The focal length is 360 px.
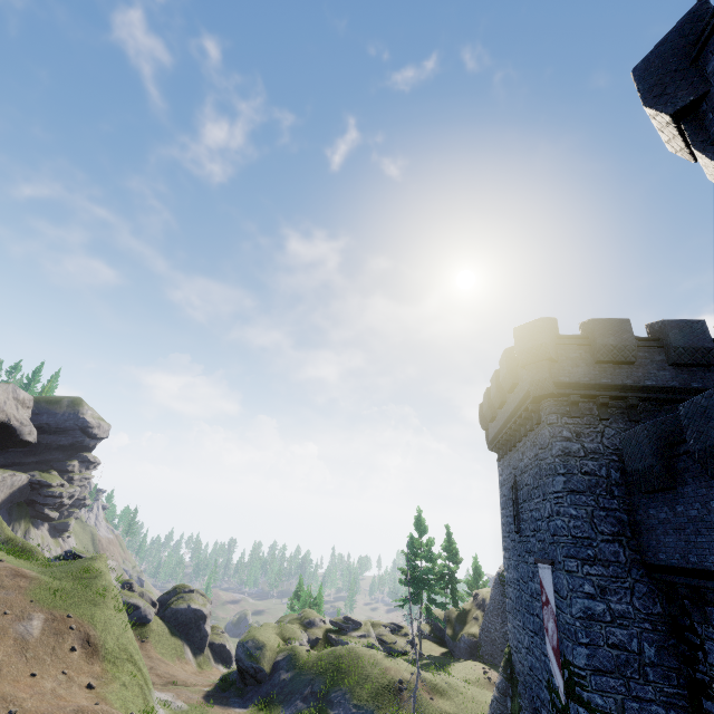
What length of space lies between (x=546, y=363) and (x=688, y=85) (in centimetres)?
965

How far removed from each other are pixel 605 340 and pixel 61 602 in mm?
27474

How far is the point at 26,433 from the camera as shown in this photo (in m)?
58.8

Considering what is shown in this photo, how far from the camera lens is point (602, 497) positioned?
40.5ft

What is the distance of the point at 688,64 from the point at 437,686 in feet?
96.2

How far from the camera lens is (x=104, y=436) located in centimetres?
7625

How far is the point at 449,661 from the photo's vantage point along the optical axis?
31203 mm

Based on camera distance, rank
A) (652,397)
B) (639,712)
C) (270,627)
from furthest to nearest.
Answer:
(270,627)
(652,397)
(639,712)

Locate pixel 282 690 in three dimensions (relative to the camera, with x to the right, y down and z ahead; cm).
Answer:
(-462, 2076, 2225)

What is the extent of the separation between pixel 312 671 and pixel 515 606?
14.0 meters

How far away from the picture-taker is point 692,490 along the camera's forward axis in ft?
30.7

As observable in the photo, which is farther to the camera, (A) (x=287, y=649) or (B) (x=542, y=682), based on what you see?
(A) (x=287, y=649)

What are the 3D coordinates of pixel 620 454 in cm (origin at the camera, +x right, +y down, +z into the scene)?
(950, 352, 1286)

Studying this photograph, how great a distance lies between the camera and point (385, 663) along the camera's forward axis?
71.8 ft

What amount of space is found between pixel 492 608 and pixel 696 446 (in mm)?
34328

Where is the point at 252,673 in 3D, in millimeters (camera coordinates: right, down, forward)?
(-7049, 21373, 24125)

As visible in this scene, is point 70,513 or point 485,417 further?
point 70,513

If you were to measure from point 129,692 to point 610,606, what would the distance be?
63.9 ft

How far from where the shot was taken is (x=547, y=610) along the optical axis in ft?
42.5

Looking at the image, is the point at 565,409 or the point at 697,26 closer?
the point at 697,26

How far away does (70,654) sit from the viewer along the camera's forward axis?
15195 millimetres

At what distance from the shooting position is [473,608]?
40.0m

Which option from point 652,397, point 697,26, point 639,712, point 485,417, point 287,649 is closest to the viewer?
point 697,26
